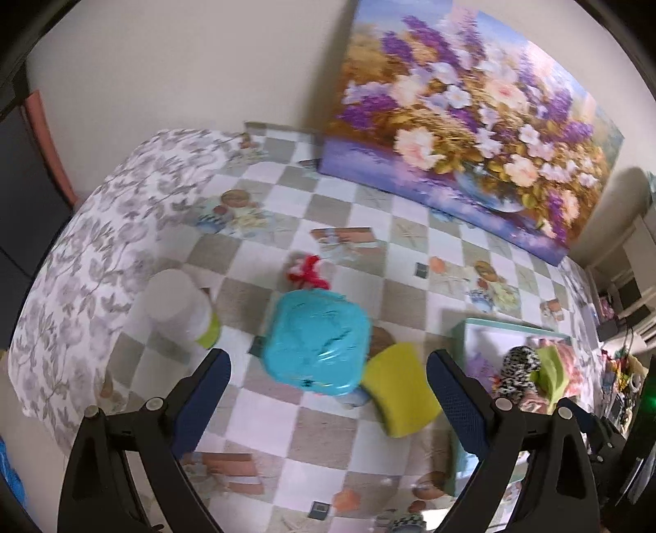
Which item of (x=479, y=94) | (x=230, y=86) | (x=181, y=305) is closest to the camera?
(x=181, y=305)

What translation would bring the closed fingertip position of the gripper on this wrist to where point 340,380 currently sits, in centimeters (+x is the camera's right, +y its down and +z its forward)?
(1.1, 4.1, 5.2)

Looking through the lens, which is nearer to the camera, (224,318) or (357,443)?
(357,443)

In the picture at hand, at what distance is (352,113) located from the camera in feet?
1.10

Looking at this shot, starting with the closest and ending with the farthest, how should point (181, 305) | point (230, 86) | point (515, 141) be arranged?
point (181, 305)
point (515, 141)
point (230, 86)

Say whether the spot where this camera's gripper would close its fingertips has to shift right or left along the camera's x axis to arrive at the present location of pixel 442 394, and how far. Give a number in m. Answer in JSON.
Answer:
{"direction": "right", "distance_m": 0.050}

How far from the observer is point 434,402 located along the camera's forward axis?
23.2 centimetres

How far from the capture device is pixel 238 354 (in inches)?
10.21

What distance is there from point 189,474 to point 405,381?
26.0 centimetres

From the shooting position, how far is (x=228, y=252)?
12.57 inches

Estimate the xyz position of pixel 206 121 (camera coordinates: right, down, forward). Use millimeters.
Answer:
(-285, -377, 456)

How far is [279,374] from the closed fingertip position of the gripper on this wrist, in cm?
7.0

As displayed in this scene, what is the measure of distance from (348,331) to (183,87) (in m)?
0.64

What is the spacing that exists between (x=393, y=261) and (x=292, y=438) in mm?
262

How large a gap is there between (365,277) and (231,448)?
10.38 inches

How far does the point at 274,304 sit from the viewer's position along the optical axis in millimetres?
294

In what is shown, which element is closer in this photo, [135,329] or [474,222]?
[135,329]

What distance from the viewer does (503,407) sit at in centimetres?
6.3

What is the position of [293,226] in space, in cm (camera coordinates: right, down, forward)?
(-4.8, -7.9, 35.4)

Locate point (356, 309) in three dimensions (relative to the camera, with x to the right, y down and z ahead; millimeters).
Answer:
(26, 24, 213)

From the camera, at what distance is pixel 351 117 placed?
33.9 cm

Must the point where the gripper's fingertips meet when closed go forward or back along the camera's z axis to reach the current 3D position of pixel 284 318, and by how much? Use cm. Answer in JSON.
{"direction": "forward", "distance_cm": 6.8}

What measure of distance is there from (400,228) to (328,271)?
144 mm

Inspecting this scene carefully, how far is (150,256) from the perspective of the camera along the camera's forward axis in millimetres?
299

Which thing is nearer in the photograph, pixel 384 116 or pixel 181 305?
pixel 181 305

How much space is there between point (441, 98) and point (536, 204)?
0.27 meters

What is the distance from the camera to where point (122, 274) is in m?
0.28
